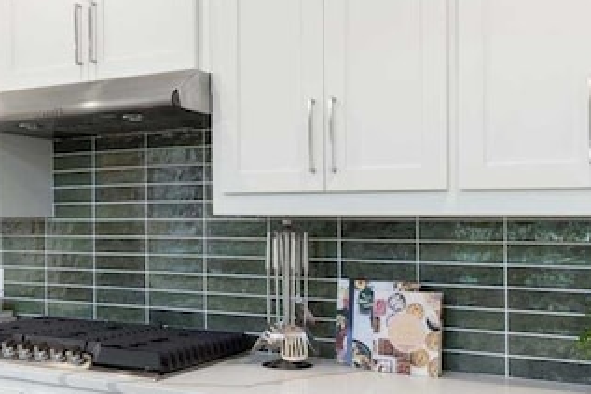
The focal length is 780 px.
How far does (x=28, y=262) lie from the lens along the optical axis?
304 cm

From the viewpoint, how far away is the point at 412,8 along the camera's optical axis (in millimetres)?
2033

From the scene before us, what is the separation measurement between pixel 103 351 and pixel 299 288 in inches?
25.5

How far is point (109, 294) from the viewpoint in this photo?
2.85 m

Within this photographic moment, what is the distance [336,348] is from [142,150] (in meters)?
1.00

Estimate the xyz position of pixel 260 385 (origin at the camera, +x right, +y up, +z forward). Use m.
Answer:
(-0.09, -0.49, 2.05)

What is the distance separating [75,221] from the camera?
2.94 meters

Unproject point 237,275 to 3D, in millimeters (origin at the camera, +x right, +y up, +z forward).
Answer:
(-195, -262, 2608)

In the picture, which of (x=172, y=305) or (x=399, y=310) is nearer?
(x=399, y=310)

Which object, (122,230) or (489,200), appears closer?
(489,200)

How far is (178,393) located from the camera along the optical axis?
2.00 meters

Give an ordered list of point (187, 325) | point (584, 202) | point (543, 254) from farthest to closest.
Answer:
point (187, 325) > point (543, 254) > point (584, 202)

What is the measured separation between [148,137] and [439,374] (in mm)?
1299

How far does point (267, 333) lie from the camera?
7.75ft

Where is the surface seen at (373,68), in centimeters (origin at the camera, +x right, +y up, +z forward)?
(20, 34, 208)

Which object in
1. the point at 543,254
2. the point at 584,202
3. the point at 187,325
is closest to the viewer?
the point at 584,202

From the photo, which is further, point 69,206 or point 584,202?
point 69,206

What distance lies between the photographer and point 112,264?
285 centimetres

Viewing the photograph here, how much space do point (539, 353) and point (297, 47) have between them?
106 cm

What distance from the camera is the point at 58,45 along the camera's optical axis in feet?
8.35

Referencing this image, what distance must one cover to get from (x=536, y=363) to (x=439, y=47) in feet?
2.93

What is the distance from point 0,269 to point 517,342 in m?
2.02

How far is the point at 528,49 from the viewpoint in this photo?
74.8 inches
